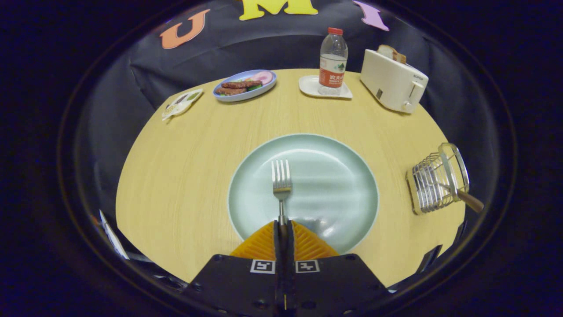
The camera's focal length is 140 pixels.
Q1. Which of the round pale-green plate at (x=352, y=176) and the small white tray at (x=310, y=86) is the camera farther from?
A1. small white tray

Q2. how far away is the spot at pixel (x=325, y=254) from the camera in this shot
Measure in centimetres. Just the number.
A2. 7.3

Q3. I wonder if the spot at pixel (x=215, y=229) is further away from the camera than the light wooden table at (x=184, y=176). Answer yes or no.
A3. No.

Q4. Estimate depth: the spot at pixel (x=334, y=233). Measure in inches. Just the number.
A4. 6.1

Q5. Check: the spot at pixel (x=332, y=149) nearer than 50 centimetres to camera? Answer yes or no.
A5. Yes.

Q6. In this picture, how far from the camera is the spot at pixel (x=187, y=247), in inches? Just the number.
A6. 5.8

